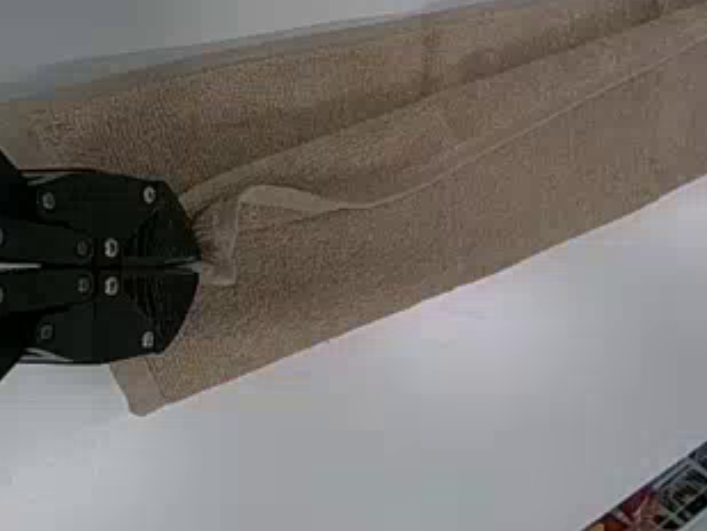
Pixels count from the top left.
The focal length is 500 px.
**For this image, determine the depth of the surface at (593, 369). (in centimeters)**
About 46.1cm from the camera.

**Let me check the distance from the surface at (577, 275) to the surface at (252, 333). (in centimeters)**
Estimated: 27.1cm.

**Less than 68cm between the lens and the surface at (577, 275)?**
Yes

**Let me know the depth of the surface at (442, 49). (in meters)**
That's 0.292m.

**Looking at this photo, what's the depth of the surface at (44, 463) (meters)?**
The depth is 0.255m.

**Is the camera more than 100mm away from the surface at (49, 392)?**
Yes

